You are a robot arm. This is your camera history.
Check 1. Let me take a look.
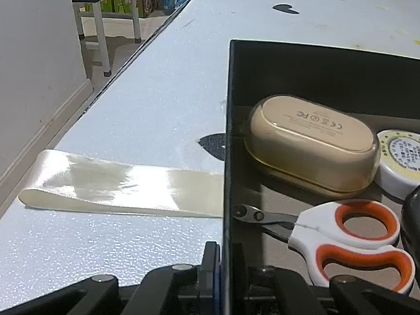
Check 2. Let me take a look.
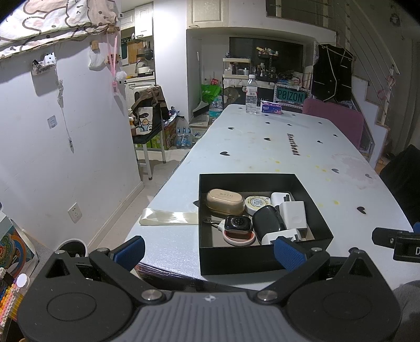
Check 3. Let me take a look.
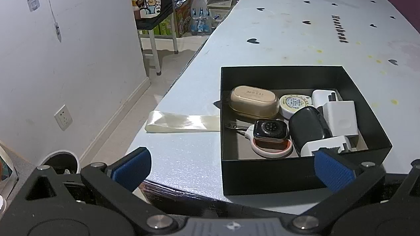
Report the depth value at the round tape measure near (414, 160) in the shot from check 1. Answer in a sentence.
The round tape measure near (414, 160) in the shot from check 1 lies at roughly 197 mm from the camera.
